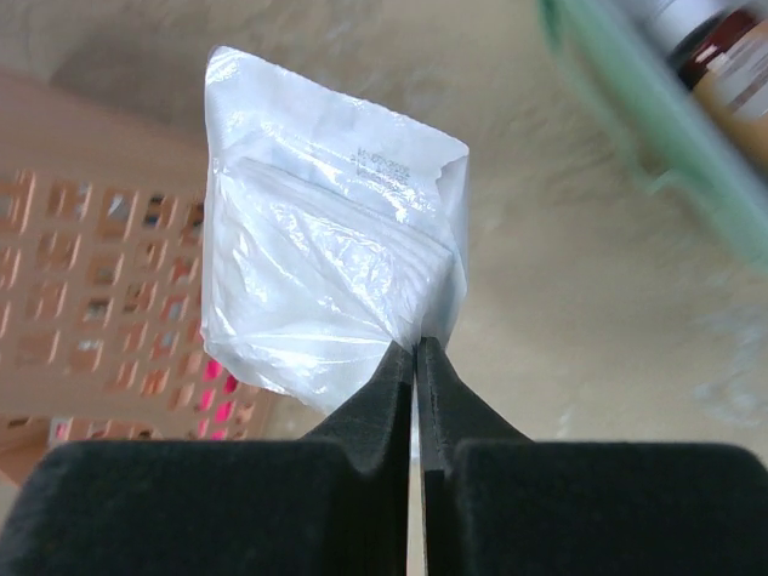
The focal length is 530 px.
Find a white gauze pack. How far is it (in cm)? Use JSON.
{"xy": [337, 199], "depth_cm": 14.9}
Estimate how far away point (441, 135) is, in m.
0.144
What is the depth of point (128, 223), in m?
0.223
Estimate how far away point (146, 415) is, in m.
0.273
